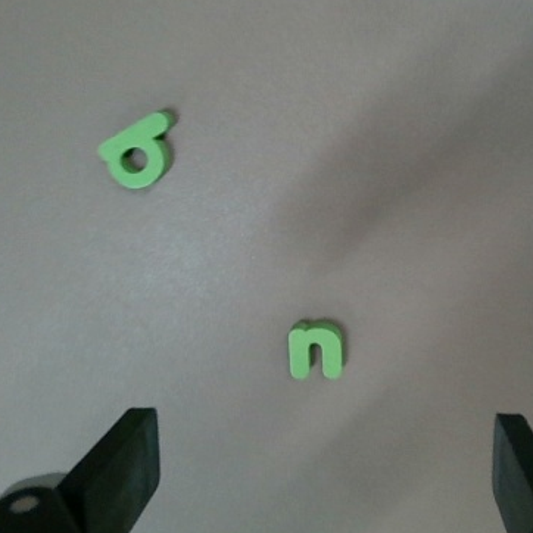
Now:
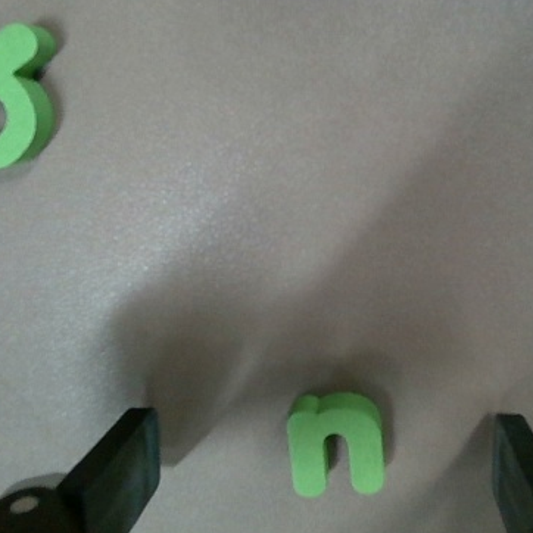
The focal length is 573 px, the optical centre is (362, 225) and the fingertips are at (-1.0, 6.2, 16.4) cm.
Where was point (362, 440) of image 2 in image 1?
[330, 348]
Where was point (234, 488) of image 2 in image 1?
[255, 375]
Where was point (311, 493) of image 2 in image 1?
[300, 377]
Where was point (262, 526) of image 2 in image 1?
[271, 397]
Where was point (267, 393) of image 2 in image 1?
[278, 320]
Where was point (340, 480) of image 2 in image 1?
[317, 370]
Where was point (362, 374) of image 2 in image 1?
[334, 310]
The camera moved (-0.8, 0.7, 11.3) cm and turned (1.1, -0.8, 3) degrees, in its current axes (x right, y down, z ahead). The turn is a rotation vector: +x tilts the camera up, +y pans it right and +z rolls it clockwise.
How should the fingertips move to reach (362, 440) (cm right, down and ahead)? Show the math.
In image 1: (330, 348)
Lens distortion: small
Without the rotation = (330, 348) rotated by (-1.1, 0.8, -3) degrees = (345, 361)
Shift in y = 361 − 440 = -79 px
Pixels from centre = 361 − 225 = 136 px
Depth = (focal length × move down − pixels from centre × move ahead) / shift = (573 × 0.7 − 136 × 11.3) / (-79) = (401.1 − 1536.8) / (-79) = -1135.7 / (-79) = 14.4 cm
Right of the camera = (x − centre x) × depth / focal length = (362 − 362) × 14.4 / 573 = 0.0 cm
Down from the camera = (y − centre y) × depth / focal length = (440 − 225) × 14.4 / 573 = 5.4 cm
From the fingertips = (right, down, depth) − fingertips = (0.0, 5.4, 14.4) − (-1.0, 6.2, 16.4) = (1.0, -0.8, -2.0) cm
Between the fingers? yes
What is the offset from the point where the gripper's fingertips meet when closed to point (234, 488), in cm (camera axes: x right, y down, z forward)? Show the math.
In image 1: (255, 375)
Lens distortion: small
Without the rotation = (255, 375) rotated by (-1.1, 0.8, -3) degrees = (271, 392)
Shift in y = 392 − 488 = -96 px
Pixels from centre = 392 − 225 = 167 px
Depth = (focal length × move down − pixels from centre × move ahead) / shift = (573 × 0.7 − 167 × 11.3) / (-96) = (401.1 − 1887.1) / (-96) = -1486 / (-96) = 15.5 cm
Right of the camera = (x − centre x) × depth / focal length = (234 − 362) × 15.5 / 573 = -3.5 cm
Down from the camera = (y − centre y) × depth / focal length = (488 − 225) × 15.5 / 573 = 7.1 cm
From the fingertips = (right, down, depth) − fingertips = (-3.5, 7.1, 15.5) − (-1.0, 6.2, 16.4) = (-2.5, 0.9, -0.9) cm
Between the fingers? maybe
